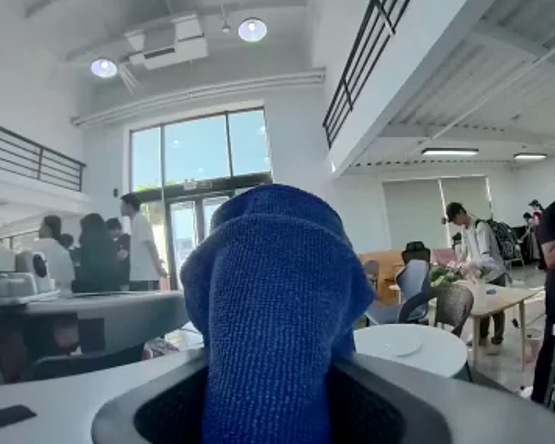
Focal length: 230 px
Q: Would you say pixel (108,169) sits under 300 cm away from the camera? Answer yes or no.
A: No
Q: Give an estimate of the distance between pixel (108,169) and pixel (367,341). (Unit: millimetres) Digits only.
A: 6257
